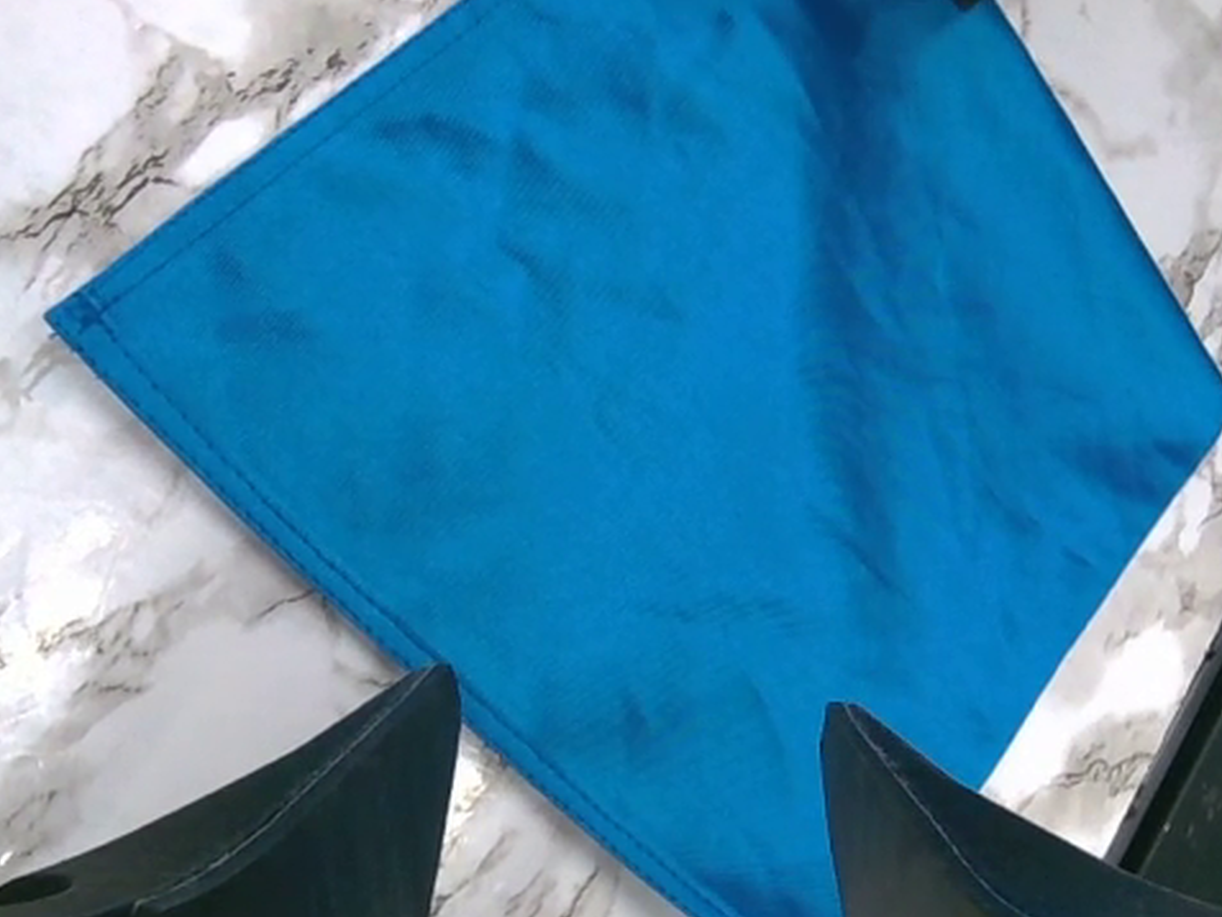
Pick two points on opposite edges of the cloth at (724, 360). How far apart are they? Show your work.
True span ≈ 24.2 cm
Opposite edges: (391, 56), (1056, 662)
Apparent span = sqrt((1056 - 391)^2 + (662 - 56)^2) = 900 px
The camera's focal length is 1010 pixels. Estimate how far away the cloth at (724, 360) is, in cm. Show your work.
Depth = focal length * true span / apparent span = 1010 * 24.2 / 900 = 27.2 cm
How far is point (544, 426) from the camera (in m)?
0.240
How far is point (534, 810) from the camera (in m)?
0.245
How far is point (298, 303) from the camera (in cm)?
21.6
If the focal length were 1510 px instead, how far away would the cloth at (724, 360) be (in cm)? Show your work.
Depth = focal length * true span / apparent span = 1510 * 24.2 / 900 = 40.6 cm
